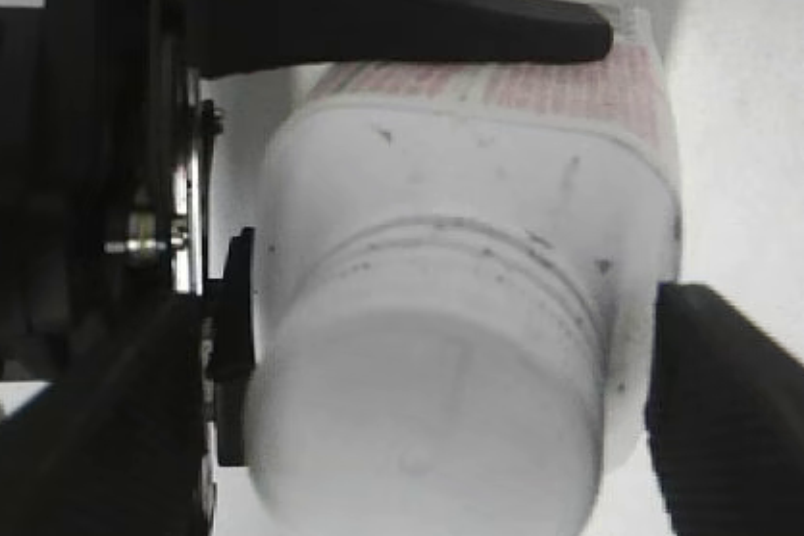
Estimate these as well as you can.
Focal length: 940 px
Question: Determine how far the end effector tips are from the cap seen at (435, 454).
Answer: I'd put it at 2.5 cm.

